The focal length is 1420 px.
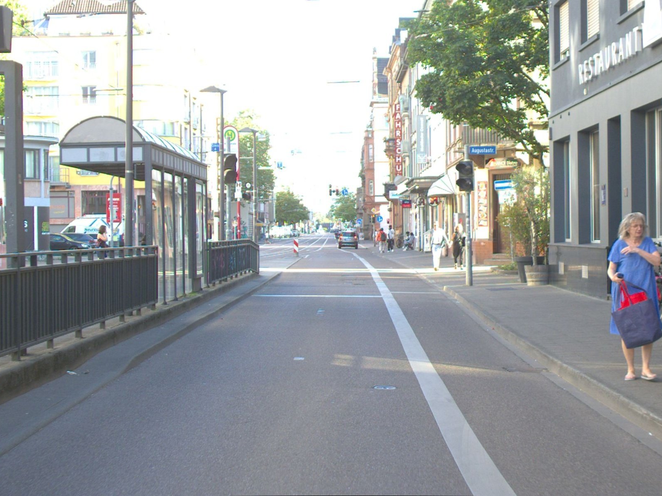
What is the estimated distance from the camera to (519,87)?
42211 millimetres

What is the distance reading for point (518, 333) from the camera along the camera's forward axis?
67.9ft

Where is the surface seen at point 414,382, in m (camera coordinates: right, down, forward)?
(0.84, 1.35, 14.31)

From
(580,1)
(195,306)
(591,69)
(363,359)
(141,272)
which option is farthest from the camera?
(580,1)

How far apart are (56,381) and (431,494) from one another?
528 cm

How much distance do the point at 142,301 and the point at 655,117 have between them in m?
10.3

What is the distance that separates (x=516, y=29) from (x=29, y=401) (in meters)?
32.7

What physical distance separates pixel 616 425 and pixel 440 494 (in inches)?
139

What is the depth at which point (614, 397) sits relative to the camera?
43.6 feet

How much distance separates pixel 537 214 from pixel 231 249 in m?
10.6

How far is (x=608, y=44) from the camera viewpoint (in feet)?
90.4

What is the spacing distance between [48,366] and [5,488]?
14.8 feet

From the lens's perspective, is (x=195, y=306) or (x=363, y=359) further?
(x=195, y=306)

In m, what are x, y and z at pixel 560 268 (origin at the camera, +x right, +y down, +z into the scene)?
(5.42, 0.50, 33.54)

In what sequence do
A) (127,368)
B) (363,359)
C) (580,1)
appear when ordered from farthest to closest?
1. (580,1)
2. (363,359)
3. (127,368)

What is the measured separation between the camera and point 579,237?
3199cm

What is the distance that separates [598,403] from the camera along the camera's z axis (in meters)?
12.9

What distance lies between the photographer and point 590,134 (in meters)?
29.5

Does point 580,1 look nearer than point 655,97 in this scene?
No

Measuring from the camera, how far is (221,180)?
29229 millimetres

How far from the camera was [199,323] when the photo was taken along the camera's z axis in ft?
69.0

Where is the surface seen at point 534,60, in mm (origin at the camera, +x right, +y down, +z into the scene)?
(6263, -5717, 43474)

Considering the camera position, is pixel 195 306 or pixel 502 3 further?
pixel 502 3
